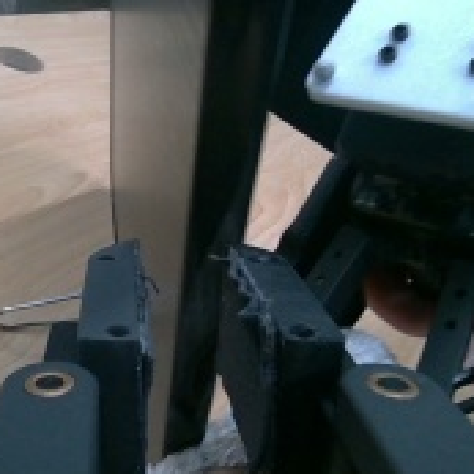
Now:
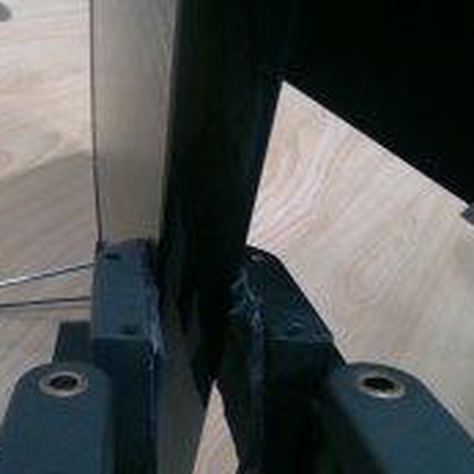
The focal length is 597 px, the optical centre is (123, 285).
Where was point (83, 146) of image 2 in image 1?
[105, 183]
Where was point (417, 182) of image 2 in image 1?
hidden
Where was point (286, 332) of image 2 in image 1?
on the gripper
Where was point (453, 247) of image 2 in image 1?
hidden
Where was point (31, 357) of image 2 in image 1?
hidden
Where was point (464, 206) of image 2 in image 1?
hidden
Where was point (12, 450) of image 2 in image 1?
on the gripper
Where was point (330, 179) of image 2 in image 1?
hidden
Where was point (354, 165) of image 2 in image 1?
hidden
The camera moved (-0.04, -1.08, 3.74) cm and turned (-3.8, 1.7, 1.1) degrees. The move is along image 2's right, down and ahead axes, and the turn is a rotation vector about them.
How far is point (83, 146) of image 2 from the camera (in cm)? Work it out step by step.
In image 1: (105, 183)
Lens distortion: small
With the camera's turn undone = (105, 183) rotated by (3.8, -1.7, -1.1) degrees = (85, 142)
Disparity in y = 142 - 146 = -4 px, too small to triangulate
Depth ≈ 41.4 cm
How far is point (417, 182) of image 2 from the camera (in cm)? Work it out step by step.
In image 1: hidden, so can't triangulate
Depth ≈ 57.1 cm
